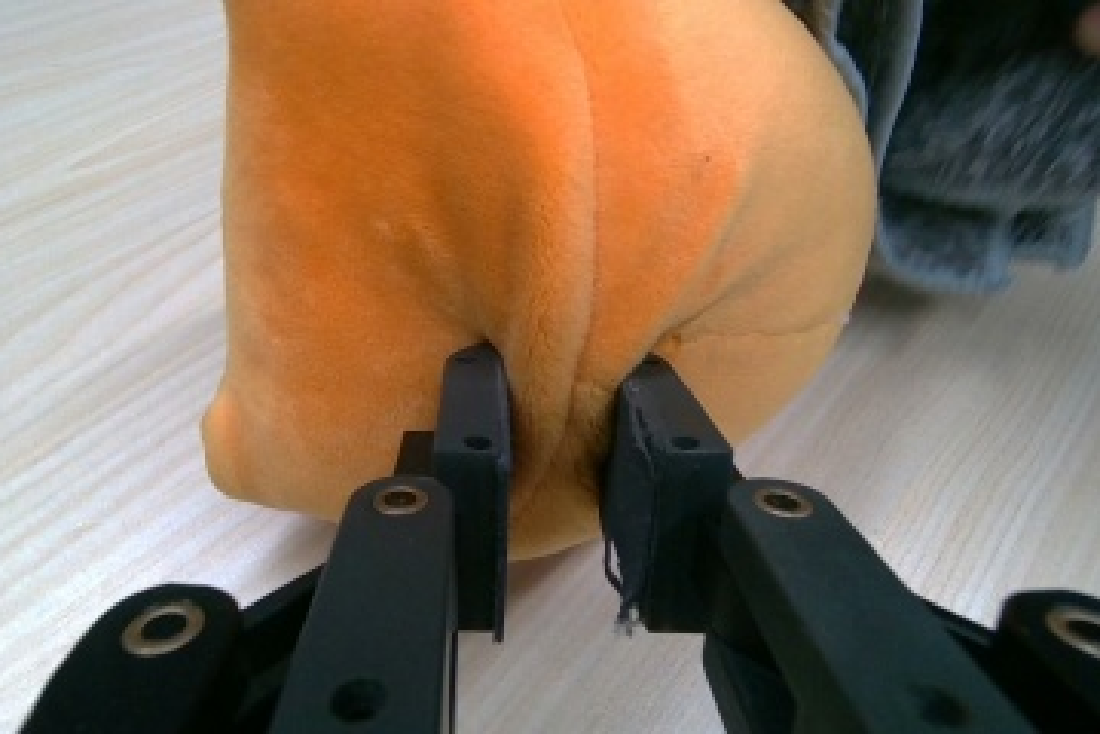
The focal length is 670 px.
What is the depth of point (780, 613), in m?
0.057
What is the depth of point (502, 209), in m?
0.088
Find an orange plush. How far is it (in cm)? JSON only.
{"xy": [551, 178], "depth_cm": 8.4}
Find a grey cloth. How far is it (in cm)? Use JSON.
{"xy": [1000, 114], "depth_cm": 15.0}
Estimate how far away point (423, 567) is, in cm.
6.1
